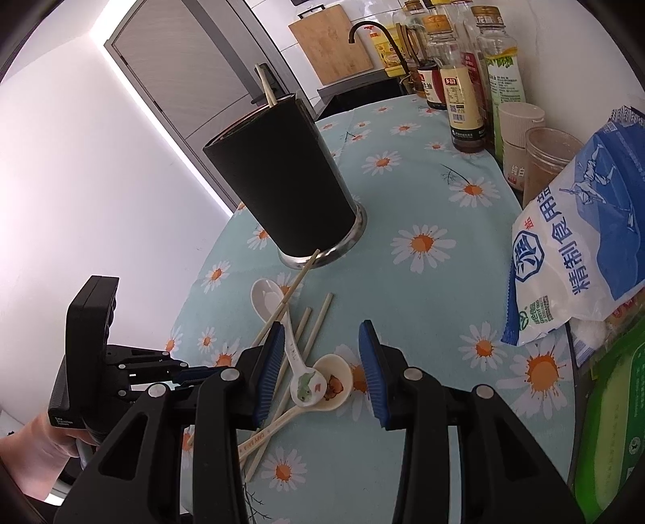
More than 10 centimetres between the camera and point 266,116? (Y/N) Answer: Y
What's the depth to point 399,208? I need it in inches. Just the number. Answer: 10.5
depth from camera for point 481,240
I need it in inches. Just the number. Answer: 7.6
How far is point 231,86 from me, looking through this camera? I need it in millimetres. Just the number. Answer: 1005
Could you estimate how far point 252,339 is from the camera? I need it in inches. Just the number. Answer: 9.7
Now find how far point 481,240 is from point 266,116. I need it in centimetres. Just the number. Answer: 21.4
